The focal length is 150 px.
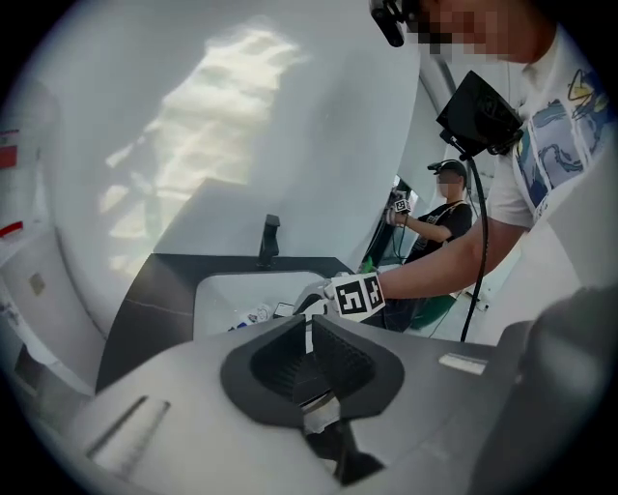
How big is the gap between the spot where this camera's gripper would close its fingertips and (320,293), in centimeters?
19.1

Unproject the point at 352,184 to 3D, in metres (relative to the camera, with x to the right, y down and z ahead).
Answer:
(0.200, -0.283, 0.629)

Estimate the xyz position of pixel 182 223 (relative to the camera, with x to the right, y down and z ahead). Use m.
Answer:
(-0.397, -0.068, 0.371)

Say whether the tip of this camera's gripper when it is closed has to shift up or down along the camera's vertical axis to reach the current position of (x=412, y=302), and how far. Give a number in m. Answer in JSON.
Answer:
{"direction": "down", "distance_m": 0.293}

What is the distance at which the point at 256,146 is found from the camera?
38.3cm

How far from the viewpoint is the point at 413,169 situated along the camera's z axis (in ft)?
3.893

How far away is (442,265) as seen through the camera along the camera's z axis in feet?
0.679

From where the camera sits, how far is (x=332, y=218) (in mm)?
661

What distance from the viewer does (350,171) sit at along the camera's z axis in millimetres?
590

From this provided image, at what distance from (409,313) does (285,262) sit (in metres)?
0.845

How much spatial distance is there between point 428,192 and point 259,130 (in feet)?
6.871

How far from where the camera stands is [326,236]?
69.4 cm

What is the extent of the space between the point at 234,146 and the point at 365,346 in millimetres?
514

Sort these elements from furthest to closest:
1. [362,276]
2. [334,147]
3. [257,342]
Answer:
1. [334,147]
2. [362,276]
3. [257,342]

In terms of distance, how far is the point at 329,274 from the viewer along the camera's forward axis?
61.3 centimetres

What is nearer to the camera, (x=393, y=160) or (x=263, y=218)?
(x=263, y=218)

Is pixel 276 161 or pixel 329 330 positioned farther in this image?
pixel 276 161

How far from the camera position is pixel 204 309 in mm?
303

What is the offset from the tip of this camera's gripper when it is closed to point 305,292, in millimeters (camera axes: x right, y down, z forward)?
(-17, 53, 212)

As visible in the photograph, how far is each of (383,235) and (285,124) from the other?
159.6 centimetres

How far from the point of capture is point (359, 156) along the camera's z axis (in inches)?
22.68

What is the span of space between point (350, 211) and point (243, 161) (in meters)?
0.511

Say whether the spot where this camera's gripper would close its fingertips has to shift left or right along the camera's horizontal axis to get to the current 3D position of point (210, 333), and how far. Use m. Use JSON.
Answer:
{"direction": "left", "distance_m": 0.234}

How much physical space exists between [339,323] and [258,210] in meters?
0.473

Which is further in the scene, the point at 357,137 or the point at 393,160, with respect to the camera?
the point at 393,160

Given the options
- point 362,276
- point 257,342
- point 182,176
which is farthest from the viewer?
point 182,176

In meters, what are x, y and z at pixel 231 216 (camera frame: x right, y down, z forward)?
(-0.258, -0.097, 0.443)
